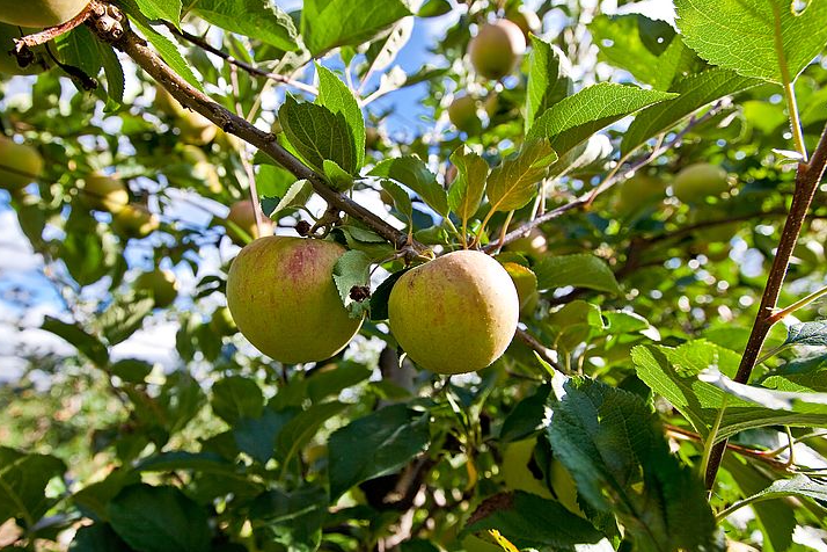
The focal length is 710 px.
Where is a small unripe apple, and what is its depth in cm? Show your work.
Position in the image: (454, 312)
Endpoints: (392, 333), (516, 291)
Size in the image = √((516 − 392)² + (333 − 291)²) = 131 px
True size ≈ 5.8 cm
Depth = focal length × true size ÷ size in the image = 710 × 5.8 ÷ 131 = 31.4 cm
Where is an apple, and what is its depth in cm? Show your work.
Position in the image: (290, 298)
Endpoints: (250, 244), (330, 356)
Size in the image = √((330 − 250)² + (356 − 244)²) = 138 px
True size ≈ 6.6 cm
Depth = focal length × true size ÷ size in the image = 710 × 6.6 ÷ 138 = 34.0 cm
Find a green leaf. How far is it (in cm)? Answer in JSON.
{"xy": [646, 505], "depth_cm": 25.8}
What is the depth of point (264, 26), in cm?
37.6
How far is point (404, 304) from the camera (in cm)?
32.2
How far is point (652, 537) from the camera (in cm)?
24.9
